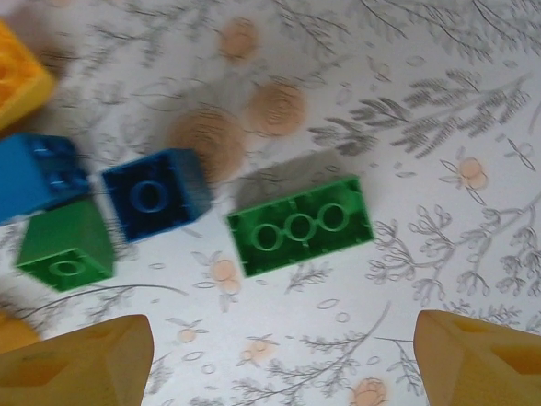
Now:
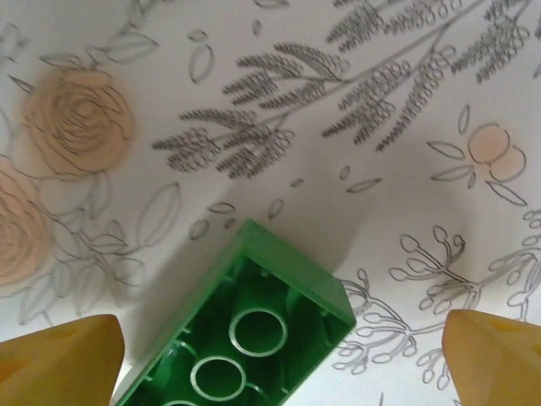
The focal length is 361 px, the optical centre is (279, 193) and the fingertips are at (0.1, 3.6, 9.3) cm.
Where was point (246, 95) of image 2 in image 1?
[359, 116]
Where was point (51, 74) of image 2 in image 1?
[272, 84]
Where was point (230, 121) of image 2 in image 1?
[349, 127]
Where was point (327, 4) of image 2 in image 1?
[407, 85]
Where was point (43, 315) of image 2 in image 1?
[219, 205]
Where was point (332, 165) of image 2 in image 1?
[392, 160]
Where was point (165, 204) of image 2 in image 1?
[303, 160]
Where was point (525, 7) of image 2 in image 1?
[496, 109]
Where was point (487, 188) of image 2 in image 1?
[465, 190]
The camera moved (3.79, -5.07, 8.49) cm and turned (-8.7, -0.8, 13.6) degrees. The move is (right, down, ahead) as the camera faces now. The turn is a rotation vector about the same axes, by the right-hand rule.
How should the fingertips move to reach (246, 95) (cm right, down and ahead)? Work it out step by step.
In image 1: (359, 116)
Lens distortion: small
With the camera's turn undone = (359, 116) rotated by (8.7, 0.8, -13.6) degrees = (340, 38)
Disparity in x = 340 - 246 = 94 px
Pixels from centre = 340 - 279 = 61 px
Depth = (focal length * move right - pixels from centre * move ahead) / disparity = (361 * 3.79 - 61 * 8.49) / 94 = (1368.19 - 517.89) / 94 = 850.3 / 94 = 9.0 cm
Right of the camera = (x - centre x) * depth / focal length = (246 - 279) * 9.0 / 361 = -0.8 cm
Down from the camera = (y - centre y) * depth / focal length = (95 - 193) * 9.0 / 361 = -2.4 cm
Offset = (right, down, depth) - fingertips = (-0.8, -2.4, 9.0) - (0.1, 3.6, 9.3) = (-0.9, -6.0, -0.3) cm
Would closing now pinch that exact spot? no
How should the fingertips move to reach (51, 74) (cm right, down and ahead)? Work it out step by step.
In image 1: (272, 84)
Lens distortion: small
With the camera's turn undone = (272, 84) rotated by (8.7, 0.8, -13.6) degrees = (243, 26)
Disparity in x = 243 - 51 = 192 px
Pixels from centre = 243 - 279 = -36 px
Depth = (focal length * move right - pixels from centre * move ahead) / disparity = (361 * 3.79 - (-36) * 8.49) / 192 = (1368.19 - (-305.64)) / 192 = 1673.83 / 192 = 8.7 cm
Right of the camera = (x - centre x) * depth / focal length = (51 - 279) * 8.7 / 361 = -5.5 cm
Down from the camera = (y - centre y) * depth / focal length = (74 - 193) * 8.7 / 361 = -2.9 cm
Offset = (right, down, depth) - fingertips = (-5.5, -2.9, 8.7) - (0.1, 3.6, 9.3) = (-5.6, -6.5, -0.6) cm
Would closing now pinch that exact spot? no
